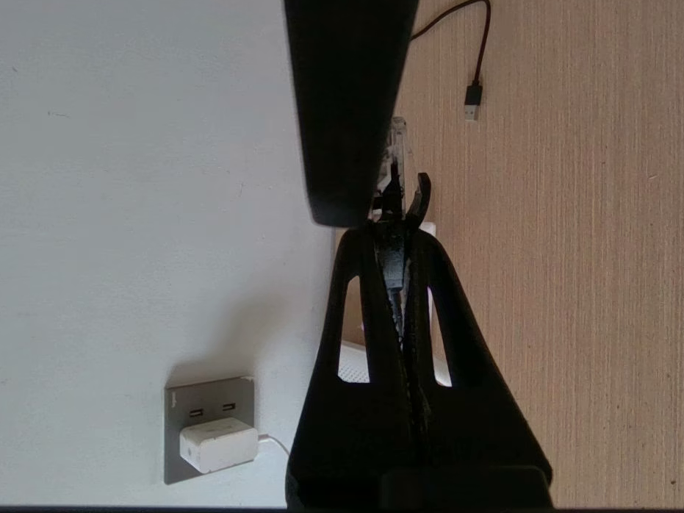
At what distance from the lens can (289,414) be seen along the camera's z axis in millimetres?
501

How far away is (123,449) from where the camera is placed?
15.99 inches

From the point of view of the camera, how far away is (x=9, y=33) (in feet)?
1.167

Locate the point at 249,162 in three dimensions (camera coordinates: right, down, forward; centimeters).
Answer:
(-9.1, -9.3, 47.2)

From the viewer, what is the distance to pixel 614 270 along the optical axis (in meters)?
0.305

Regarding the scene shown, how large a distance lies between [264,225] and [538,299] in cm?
26.8

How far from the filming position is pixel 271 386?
0.488 meters

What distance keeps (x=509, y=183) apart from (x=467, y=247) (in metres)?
0.061

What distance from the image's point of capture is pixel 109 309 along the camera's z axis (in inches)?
15.64

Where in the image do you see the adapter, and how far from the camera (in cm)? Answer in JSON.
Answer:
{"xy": [217, 445], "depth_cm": 39.4}

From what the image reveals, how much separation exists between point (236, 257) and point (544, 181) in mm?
282

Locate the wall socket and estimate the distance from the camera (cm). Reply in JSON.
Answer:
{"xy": [209, 401], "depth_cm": 43.7}

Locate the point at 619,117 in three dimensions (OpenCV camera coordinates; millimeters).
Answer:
(179, -90, 305)

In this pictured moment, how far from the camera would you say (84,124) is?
38.4 cm

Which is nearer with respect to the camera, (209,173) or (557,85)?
(557,85)

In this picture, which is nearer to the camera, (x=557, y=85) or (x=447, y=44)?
(x=557, y=85)

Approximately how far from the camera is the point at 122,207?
1.318ft

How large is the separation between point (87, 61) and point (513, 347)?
0.406 meters

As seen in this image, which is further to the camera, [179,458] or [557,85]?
[179,458]
